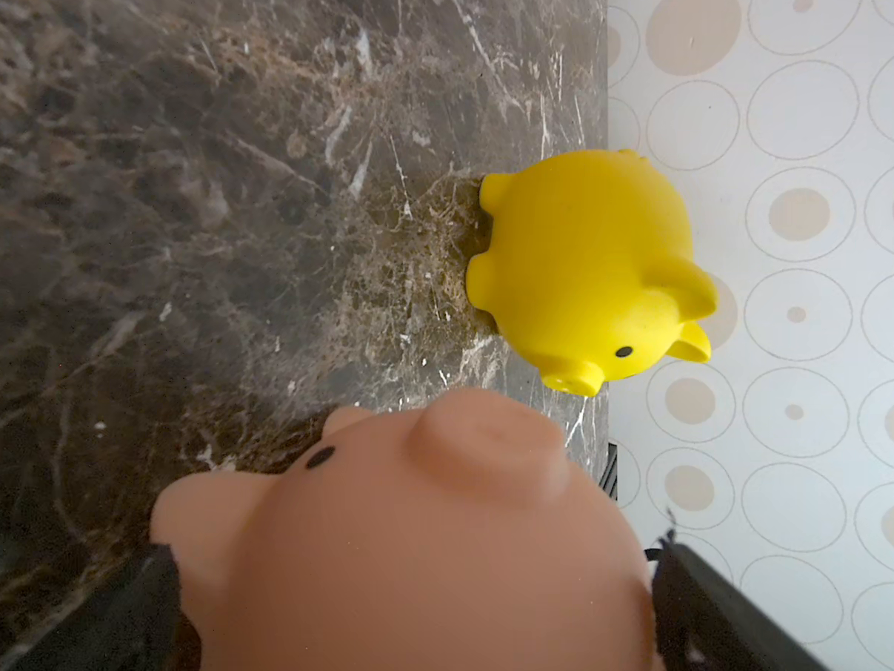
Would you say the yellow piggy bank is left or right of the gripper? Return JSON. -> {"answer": "right"}
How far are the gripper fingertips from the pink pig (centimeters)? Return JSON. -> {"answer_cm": 2}
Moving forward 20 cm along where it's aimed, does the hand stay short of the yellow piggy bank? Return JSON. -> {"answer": false}
